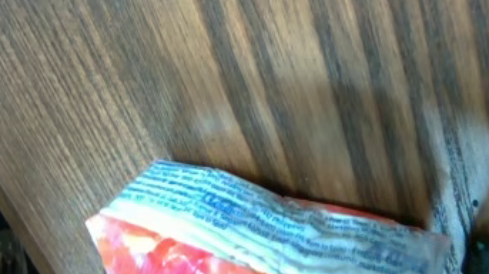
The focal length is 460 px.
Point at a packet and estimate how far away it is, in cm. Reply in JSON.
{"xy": [245, 266], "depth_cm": 8.5}
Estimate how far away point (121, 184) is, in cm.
12.9
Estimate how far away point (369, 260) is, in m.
0.08
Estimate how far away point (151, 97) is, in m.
0.11
